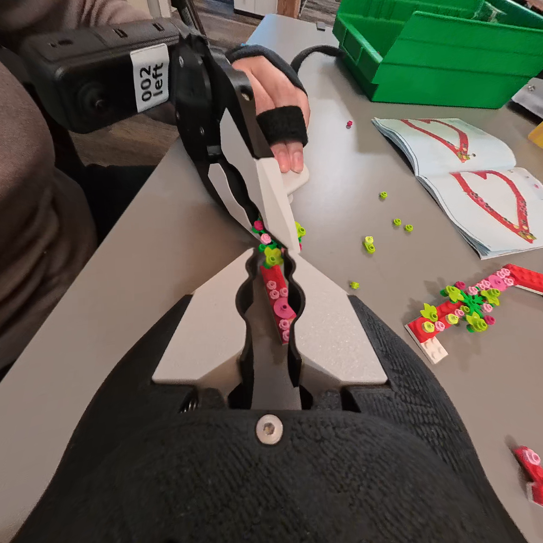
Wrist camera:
Prompt: Find the depth of the spot at pixel (18,519).
Response: 4.3 inches

Prompt: What is the distance between the camera and the open instruction booklet near (470,182)?
Response: 11.1 inches

Prompt: Find the real distance, not the image one, between the open instruction booklet near (470,182) and the spot at pixel (452,392).
Response: 10.1 inches

Prompt: How far away does the spot at pixel (416,85) sit from the point where this was shot?
Response: 14.0 inches

Prompt: distance camera the spot at pixel (153,228)
Response: 7.9 inches

Prompt: I need to know which of the spot at pixel (39,252) and the spot at pixel (452,392) is farther from the camera.
Response: the spot at pixel (39,252)

